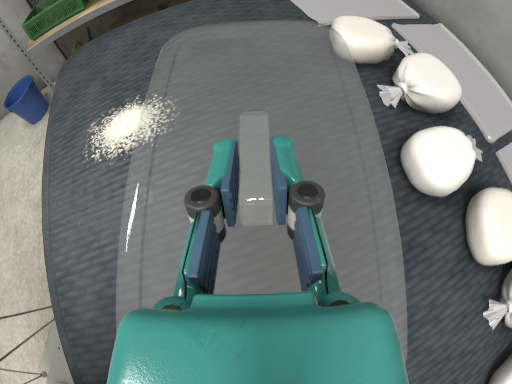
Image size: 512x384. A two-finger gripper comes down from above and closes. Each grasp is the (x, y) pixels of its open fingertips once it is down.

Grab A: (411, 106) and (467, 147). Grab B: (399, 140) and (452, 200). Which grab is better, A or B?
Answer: B

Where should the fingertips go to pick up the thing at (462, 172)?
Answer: [[400, 139], [458, 193]]

